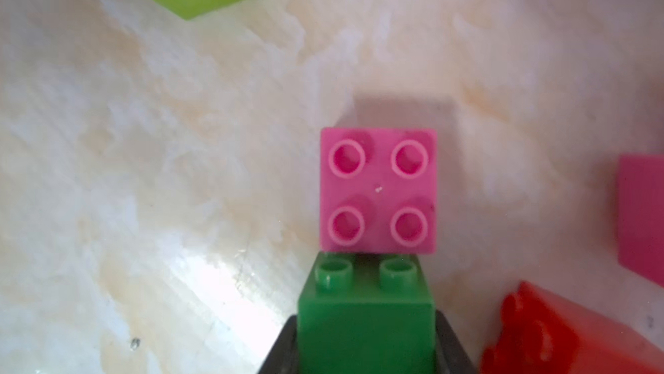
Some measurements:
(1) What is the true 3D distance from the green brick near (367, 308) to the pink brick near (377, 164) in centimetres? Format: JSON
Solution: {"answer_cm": 3.3}
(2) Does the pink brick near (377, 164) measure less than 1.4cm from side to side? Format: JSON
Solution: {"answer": false}
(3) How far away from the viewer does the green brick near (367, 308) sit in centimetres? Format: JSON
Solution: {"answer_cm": 7.8}
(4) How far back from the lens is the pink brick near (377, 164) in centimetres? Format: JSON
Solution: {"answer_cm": 8.9}
